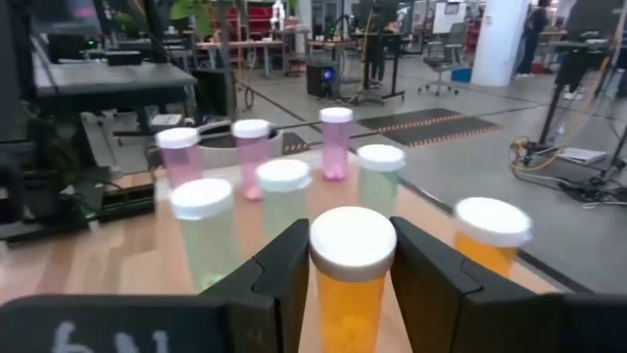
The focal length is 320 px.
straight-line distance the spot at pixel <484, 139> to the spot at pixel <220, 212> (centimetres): 358
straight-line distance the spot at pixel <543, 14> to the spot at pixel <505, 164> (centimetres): 345
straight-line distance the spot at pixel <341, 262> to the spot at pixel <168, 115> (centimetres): 381
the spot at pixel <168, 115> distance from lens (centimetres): 345
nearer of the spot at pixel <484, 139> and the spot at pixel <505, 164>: spot at pixel <505, 164>
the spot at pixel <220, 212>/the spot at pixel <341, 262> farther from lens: spot at pixel <220, 212>
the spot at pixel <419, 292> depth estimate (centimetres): 8
